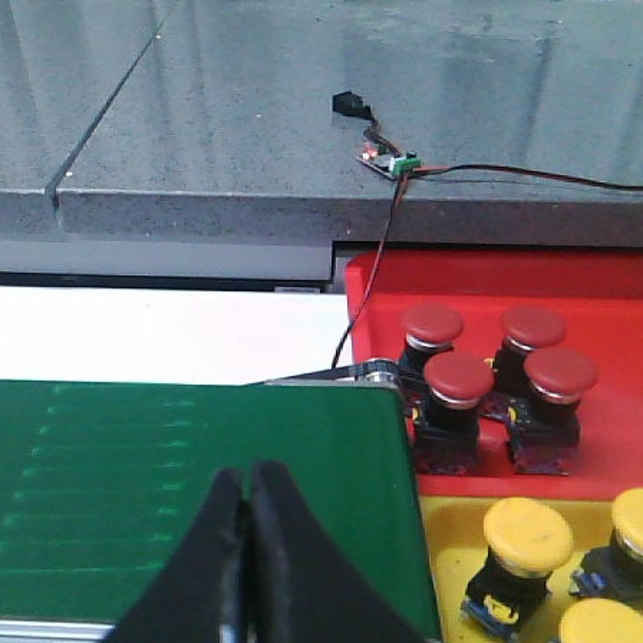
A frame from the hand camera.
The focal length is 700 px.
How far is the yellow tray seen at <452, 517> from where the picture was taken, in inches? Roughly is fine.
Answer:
15 inches
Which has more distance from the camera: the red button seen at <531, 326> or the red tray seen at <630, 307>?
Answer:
The red tray
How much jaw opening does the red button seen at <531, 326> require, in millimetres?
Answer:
35 millimetres
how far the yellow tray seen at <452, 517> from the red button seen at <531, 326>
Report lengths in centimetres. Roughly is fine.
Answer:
13 centimetres
